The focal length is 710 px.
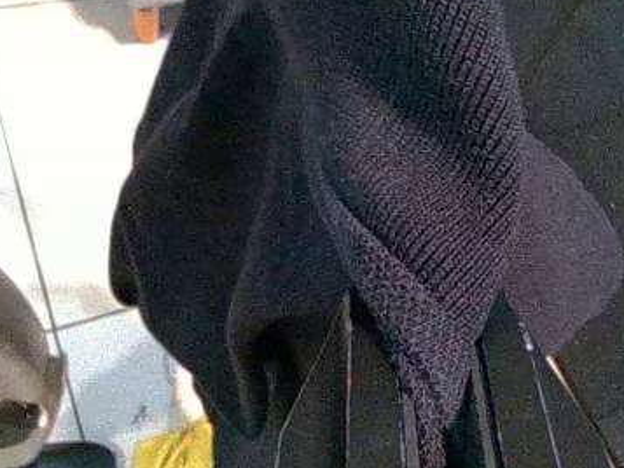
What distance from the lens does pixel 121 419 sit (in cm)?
86.0

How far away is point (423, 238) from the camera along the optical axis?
7.8cm

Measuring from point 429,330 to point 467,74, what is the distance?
0.091ft

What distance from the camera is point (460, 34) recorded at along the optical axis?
0.073 meters

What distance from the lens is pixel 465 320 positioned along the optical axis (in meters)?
0.077

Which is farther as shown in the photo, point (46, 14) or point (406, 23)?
point (46, 14)

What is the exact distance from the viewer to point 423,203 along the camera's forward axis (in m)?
0.078

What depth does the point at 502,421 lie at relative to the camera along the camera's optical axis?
7.1 cm

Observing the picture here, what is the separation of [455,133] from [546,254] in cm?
6.2

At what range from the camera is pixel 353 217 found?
0.081 metres

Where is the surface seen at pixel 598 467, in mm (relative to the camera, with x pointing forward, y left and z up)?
(69, -28, -23)

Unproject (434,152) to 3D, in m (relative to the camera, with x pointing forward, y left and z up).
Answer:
(0.077, -0.014, 0.009)

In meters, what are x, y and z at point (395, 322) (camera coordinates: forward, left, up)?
(0.075, -0.009, -0.009)

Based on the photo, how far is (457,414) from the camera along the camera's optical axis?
2.96 inches

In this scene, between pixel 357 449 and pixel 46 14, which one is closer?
pixel 357 449

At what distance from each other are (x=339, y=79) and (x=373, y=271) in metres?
0.023

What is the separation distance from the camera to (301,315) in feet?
0.405

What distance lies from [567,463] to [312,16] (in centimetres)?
5.7

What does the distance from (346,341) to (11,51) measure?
1.102 meters

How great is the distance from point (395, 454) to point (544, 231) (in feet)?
0.246

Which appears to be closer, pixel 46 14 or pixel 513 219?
pixel 513 219
